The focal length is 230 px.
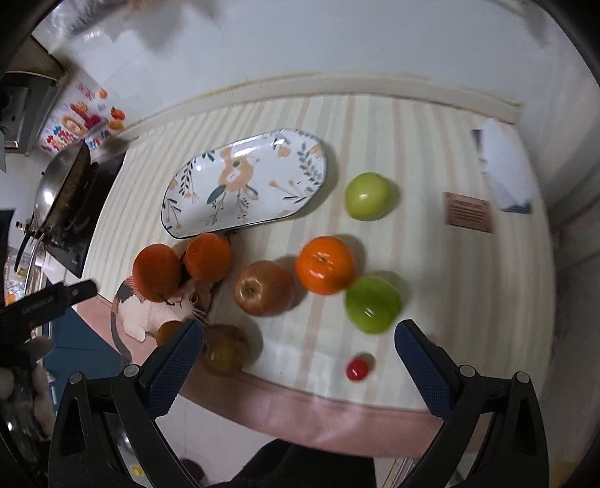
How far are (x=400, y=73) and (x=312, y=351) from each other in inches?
17.87

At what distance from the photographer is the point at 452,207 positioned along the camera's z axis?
249 millimetres

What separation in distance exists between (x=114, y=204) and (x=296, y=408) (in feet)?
1.982

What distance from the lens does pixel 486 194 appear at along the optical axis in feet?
0.785

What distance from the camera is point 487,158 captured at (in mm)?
231

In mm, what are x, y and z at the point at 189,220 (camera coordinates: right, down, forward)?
(-171, -55, 335)

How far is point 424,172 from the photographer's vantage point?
0.272 metres

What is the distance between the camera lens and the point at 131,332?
1.047ft

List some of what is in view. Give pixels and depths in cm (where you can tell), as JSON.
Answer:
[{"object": "red apple", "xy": [262, 287], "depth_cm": 22.1}, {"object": "small red fruit", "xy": [356, 370], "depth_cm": 21.2}, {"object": "white packet", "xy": [506, 169]}, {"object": "brownish fruit", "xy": [225, 349], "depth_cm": 22.1}, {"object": "wok", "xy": [56, 188]}, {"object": "brown card", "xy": [468, 212], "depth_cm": 24.1}]

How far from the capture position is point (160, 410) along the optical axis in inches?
2.48

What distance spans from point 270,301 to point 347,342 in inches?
3.82

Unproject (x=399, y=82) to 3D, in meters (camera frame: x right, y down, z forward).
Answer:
(0.176, -0.299, 0.291)

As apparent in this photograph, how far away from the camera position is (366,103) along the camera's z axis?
0.331 m

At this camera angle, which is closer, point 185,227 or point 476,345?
point 476,345

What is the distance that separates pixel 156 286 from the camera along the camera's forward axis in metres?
0.262

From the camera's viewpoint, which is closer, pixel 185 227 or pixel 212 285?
pixel 212 285

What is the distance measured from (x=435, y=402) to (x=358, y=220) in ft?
0.768

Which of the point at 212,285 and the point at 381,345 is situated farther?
the point at 212,285
